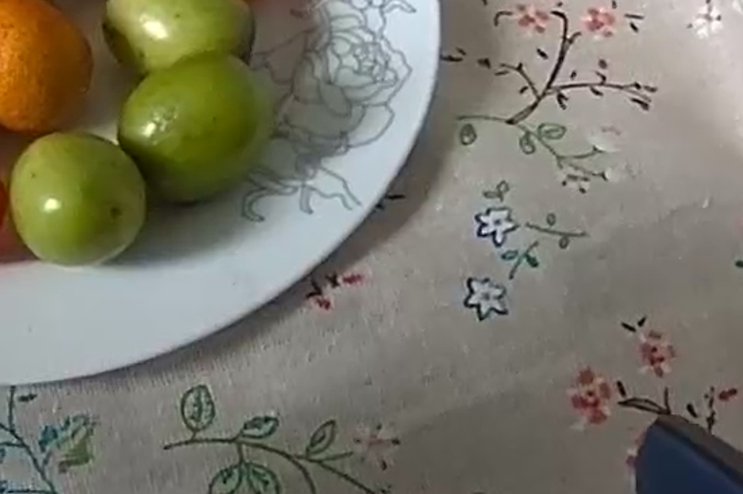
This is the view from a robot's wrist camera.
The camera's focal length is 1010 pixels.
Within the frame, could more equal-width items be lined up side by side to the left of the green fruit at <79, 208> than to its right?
no
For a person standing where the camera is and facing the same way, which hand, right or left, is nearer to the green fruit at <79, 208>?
left
